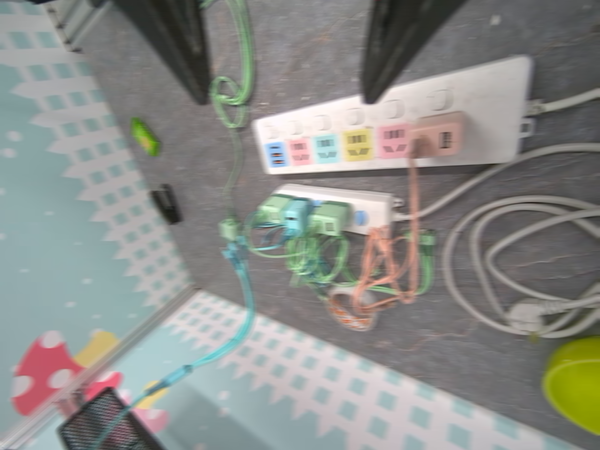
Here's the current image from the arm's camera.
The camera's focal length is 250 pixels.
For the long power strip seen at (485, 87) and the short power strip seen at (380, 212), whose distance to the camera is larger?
The short power strip.

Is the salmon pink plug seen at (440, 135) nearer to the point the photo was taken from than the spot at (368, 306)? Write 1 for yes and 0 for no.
1

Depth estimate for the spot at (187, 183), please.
59.8 centimetres.

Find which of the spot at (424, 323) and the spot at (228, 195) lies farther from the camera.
The spot at (228, 195).

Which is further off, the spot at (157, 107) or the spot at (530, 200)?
The spot at (157, 107).

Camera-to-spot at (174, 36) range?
6.6 centimetres.

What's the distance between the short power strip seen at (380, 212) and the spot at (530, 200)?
14.2 centimetres.

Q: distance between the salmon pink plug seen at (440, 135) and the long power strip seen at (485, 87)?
5.6 centimetres.

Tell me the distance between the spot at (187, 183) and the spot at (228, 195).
14.4 centimetres.

